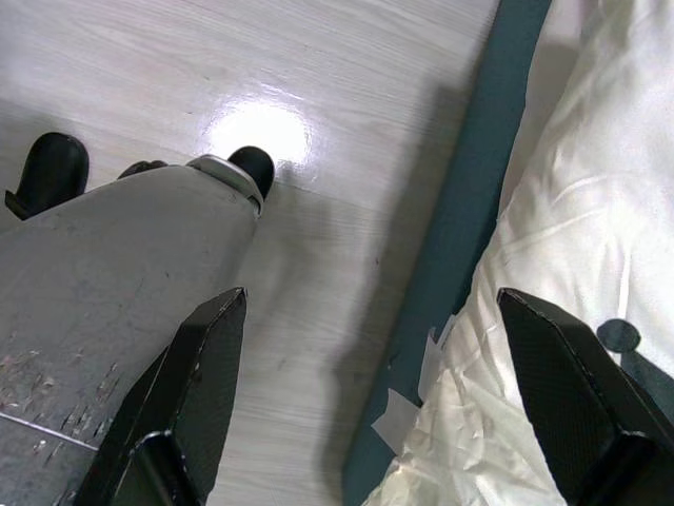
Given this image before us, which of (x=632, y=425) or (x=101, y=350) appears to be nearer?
(x=632, y=425)

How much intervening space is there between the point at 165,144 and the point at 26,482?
0.562m

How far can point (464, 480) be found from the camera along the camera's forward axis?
0.287 metres

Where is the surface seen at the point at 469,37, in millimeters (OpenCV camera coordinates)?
(184, -291, 594)

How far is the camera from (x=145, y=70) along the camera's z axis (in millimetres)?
545

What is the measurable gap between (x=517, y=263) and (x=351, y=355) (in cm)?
46.9

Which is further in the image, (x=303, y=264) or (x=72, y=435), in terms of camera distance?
(x=303, y=264)

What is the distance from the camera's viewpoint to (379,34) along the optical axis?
1.865ft

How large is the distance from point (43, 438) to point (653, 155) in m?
0.259

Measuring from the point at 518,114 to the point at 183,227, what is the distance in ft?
1.312

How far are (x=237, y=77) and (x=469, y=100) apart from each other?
32.7 centimetres

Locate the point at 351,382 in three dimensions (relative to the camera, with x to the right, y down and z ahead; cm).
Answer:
(2.4, 21.9, 70.1)

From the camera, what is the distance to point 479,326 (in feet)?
0.934

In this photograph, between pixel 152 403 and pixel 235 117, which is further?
pixel 235 117

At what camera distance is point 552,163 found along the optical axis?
24.4cm

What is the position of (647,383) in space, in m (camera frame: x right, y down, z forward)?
(0.160, 0.069, 0.220)

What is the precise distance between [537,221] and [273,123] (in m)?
0.424

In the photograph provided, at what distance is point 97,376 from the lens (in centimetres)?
8.9

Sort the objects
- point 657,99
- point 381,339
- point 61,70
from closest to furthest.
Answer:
1. point 657,99
2. point 61,70
3. point 381,339

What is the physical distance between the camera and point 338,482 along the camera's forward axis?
0.741m

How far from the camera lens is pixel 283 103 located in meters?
0.582

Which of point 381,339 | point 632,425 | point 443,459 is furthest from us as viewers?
point 381,339

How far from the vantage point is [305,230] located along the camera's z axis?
0.631 m
